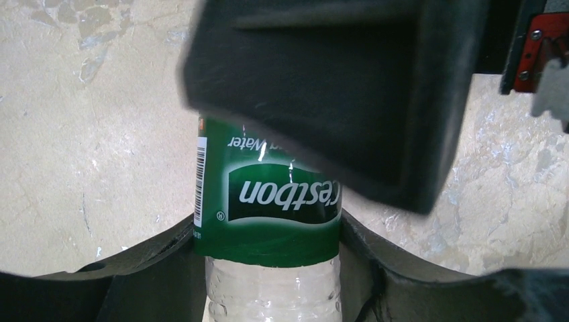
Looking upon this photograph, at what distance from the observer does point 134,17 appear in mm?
237

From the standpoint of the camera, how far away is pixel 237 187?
0.092 metres

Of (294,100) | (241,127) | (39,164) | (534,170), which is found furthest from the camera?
(534,170)

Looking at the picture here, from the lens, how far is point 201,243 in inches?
3.81

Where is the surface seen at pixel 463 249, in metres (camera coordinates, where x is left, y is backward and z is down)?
(-0.154, -0.252, 0.076)

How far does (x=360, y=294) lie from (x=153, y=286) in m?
0.058

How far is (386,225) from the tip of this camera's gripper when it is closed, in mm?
139

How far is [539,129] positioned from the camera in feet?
0.836

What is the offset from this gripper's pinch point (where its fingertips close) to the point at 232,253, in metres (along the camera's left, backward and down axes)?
(0.011, 0.055, 0.005)

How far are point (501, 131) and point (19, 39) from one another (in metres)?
0.413

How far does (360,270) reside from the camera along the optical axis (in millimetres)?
86

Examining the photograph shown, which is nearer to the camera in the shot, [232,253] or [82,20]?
[232,253]

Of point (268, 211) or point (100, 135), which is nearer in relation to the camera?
point (268, 211)

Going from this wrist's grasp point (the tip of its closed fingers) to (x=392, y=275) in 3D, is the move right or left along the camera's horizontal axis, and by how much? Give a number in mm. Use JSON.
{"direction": "right", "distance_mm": 31}

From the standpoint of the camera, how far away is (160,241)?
9.5 cm

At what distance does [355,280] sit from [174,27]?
24.0cm

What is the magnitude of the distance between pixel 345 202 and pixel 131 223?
17.9 cm

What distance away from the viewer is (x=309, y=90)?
0.197 ft

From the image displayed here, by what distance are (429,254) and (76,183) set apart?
1.000ft

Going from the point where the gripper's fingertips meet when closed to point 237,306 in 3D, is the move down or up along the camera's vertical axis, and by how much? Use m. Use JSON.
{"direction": "down", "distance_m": 0.024}

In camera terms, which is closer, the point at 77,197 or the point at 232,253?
the point at 232,253

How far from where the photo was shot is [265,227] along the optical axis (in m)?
0.093

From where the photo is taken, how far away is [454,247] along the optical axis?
0.252 metres

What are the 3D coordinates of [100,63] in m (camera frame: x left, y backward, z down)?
(0.154, -0.236, -0.083)

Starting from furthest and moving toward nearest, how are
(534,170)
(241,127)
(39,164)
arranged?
(534,170), (39,164), (241,127)

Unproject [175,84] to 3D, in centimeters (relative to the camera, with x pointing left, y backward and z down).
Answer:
(9.4, -23.9, -6.6)
